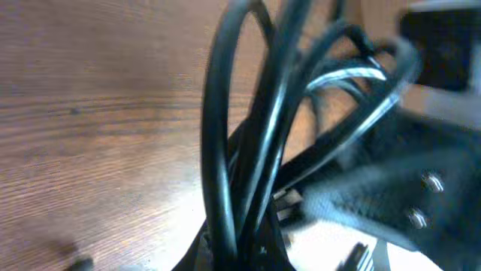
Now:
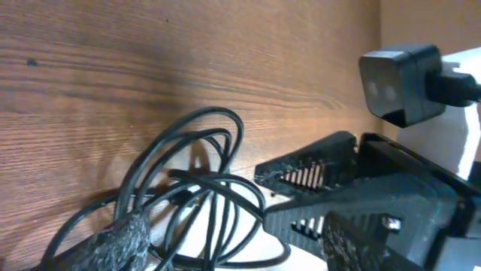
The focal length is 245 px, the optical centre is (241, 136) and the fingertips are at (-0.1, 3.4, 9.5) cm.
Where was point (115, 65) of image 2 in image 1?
[137, 101]
